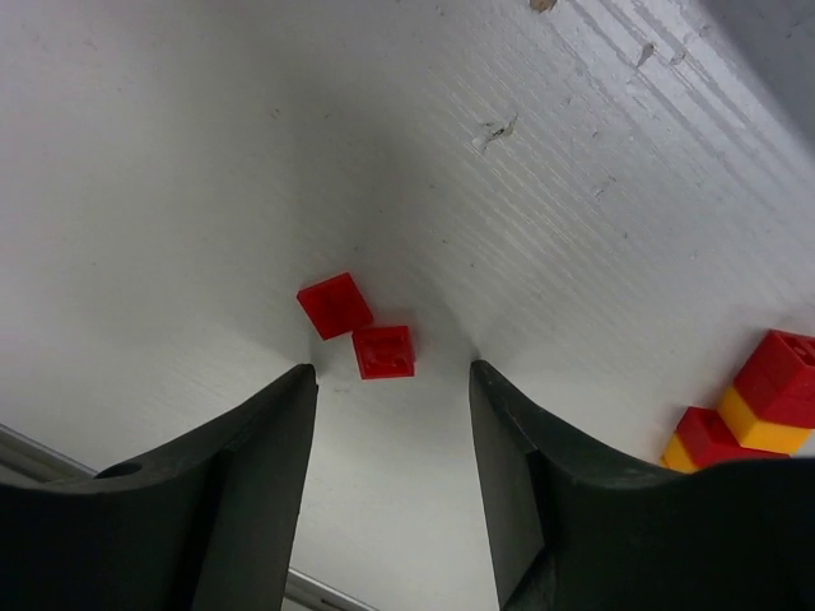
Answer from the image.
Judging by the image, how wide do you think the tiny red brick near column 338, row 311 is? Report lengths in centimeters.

1.6cm

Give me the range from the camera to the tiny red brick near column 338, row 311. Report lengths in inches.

5.5in

